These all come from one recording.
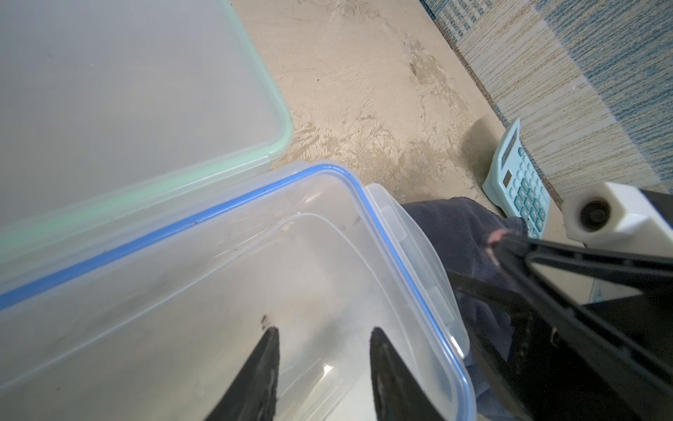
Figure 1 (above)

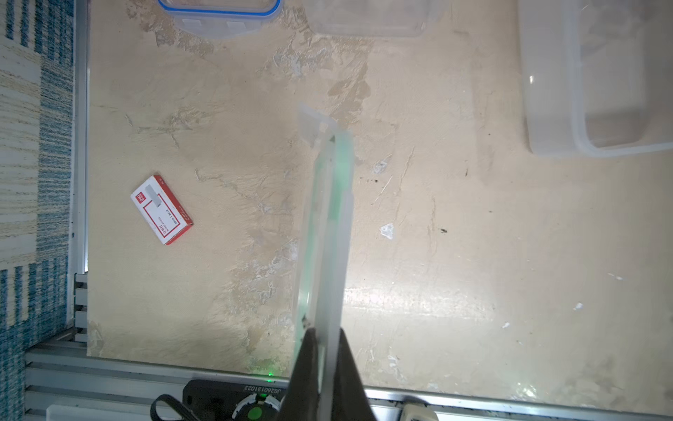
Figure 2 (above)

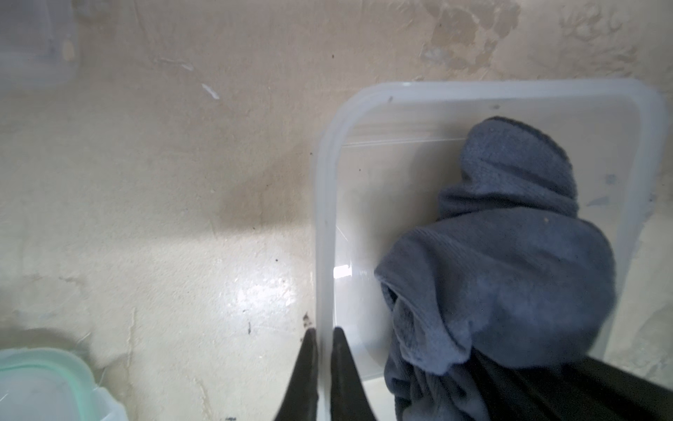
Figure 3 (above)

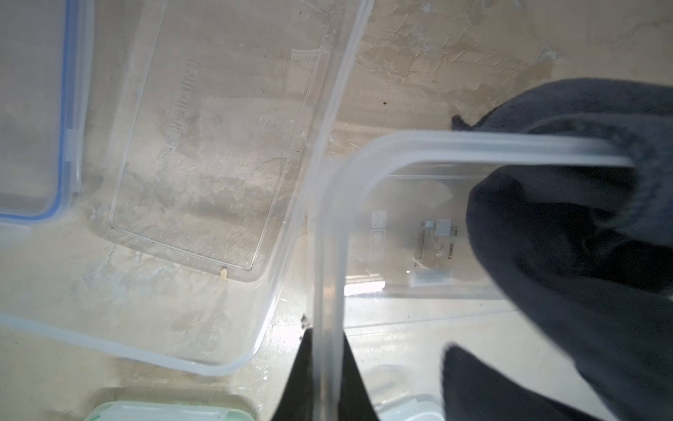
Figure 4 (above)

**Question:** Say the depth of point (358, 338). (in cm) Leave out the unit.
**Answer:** 20.6

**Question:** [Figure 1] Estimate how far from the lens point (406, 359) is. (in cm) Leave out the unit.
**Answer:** 7.6

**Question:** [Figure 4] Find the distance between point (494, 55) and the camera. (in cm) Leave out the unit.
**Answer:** 19.1

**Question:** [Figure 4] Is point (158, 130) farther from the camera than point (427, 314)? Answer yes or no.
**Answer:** no

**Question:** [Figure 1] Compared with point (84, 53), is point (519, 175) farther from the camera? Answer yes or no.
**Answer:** yes

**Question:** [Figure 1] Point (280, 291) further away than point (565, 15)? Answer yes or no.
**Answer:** no

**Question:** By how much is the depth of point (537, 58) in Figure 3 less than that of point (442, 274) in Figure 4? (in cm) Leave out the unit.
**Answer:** 5.4

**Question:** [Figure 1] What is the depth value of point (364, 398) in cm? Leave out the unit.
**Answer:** 17.3

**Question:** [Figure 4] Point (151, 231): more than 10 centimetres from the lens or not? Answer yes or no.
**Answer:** yes

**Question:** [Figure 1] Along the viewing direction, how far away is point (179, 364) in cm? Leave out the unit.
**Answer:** 13.7

